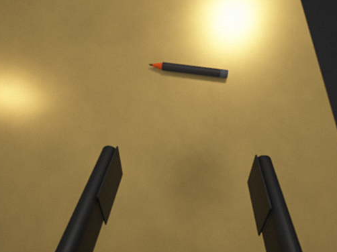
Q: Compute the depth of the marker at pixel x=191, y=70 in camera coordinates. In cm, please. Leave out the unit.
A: 30.7
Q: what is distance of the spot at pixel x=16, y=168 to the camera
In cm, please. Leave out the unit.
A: 34.3
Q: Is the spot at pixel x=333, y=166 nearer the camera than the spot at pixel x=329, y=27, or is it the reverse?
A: spot at pixel x=333, y=166
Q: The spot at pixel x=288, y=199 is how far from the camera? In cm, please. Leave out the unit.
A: 29.2
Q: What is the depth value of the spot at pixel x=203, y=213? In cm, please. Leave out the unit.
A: 30.5
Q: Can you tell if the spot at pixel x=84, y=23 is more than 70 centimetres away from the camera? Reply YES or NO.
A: NO
